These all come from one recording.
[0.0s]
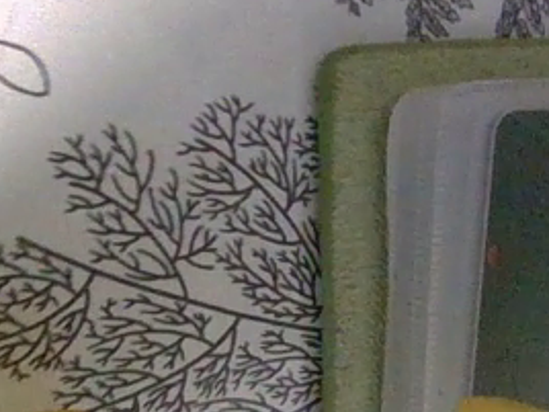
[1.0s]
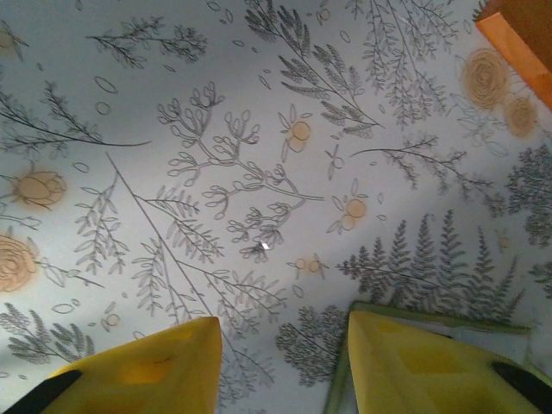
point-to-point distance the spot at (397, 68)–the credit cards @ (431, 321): 165 mm
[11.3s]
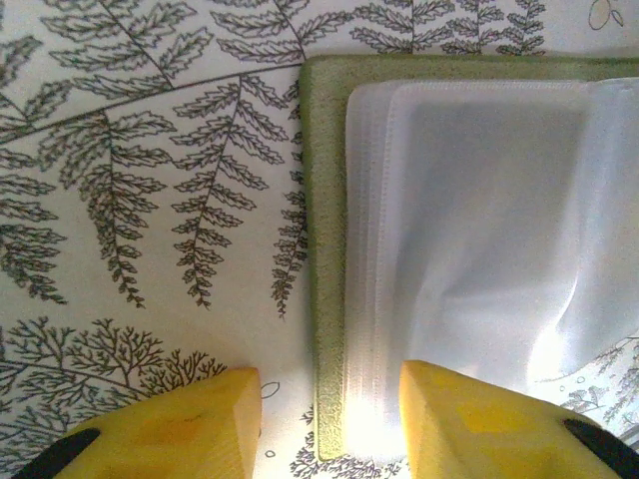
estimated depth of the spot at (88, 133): 62 mm
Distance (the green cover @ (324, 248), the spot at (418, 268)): 24 mm
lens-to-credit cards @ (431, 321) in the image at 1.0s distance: 223 mm
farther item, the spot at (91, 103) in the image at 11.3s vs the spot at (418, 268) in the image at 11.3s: the spot at (418, 268) in the image at 11.3s
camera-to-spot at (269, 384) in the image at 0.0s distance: 109 mm
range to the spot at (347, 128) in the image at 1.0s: 199 mm
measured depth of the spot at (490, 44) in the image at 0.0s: 107 mm
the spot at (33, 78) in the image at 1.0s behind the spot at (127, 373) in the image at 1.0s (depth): 83 mm
